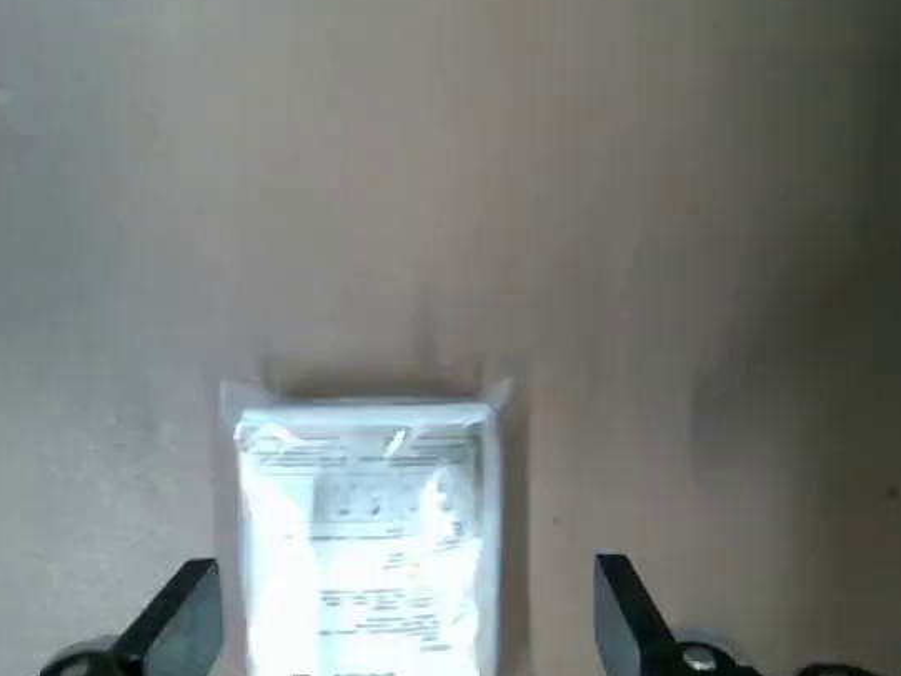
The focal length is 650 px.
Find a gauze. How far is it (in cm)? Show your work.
Location: (367, 560)
Edges: (242, 563), (500, 563)
Span in the image = 500 - 242 = 258 px
Actual span ≈ 7.8 cm
Distance = focal length · actual span / span in the image = 650 · 7.8 / 258 = 19.7 cm
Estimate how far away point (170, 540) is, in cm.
20.8
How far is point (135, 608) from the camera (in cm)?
21.1
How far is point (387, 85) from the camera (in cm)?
19.0
